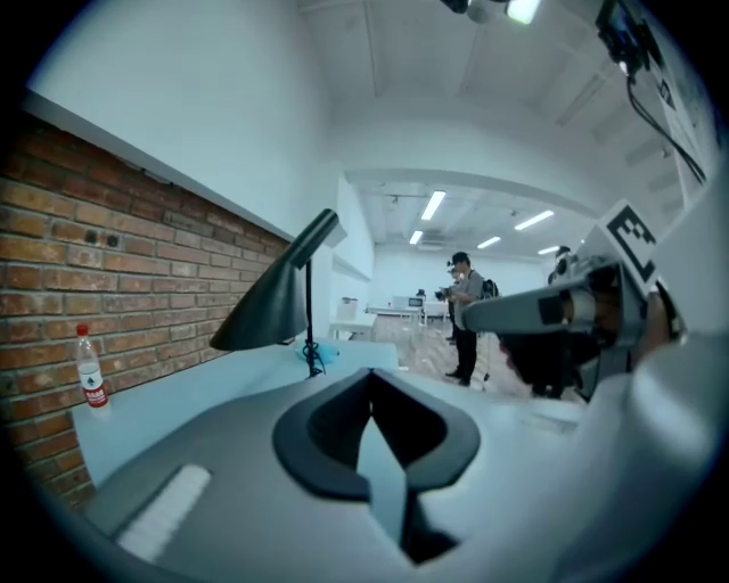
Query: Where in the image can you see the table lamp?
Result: <275, 308>
